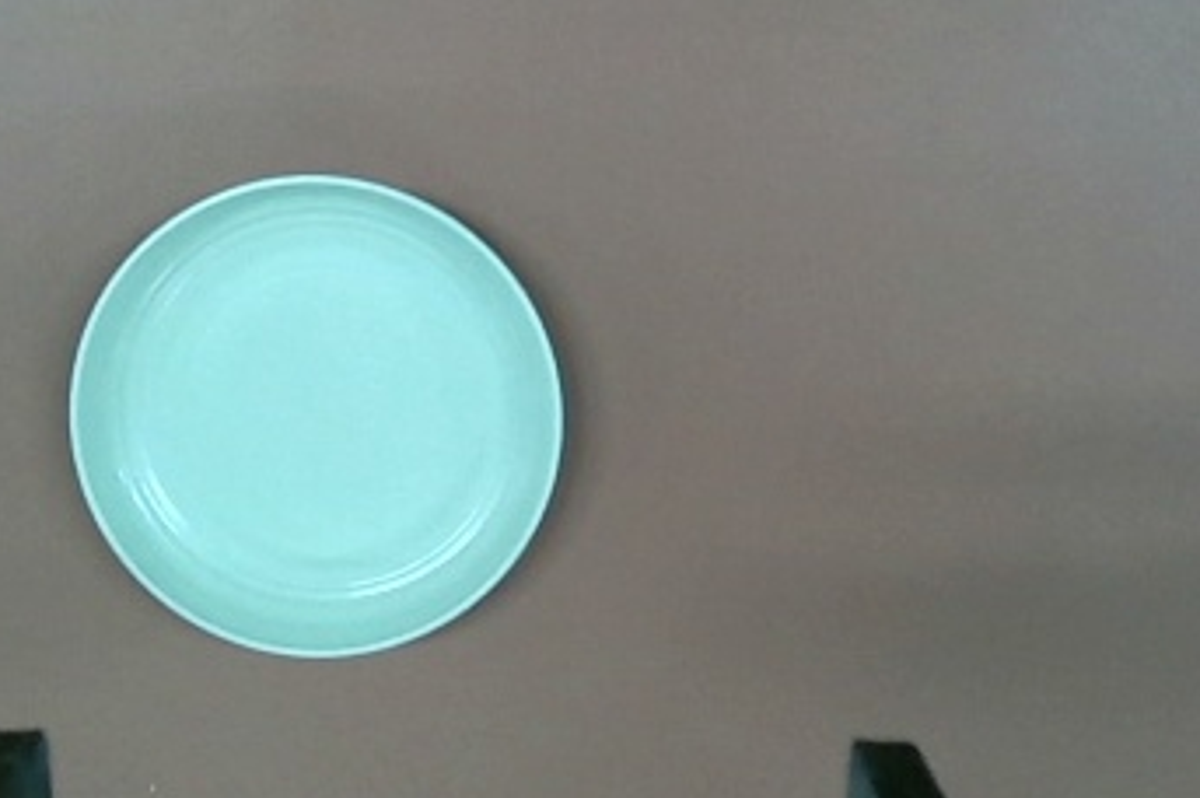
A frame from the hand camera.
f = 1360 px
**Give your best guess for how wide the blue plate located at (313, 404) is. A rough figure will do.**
Approximately 20 centimetres.

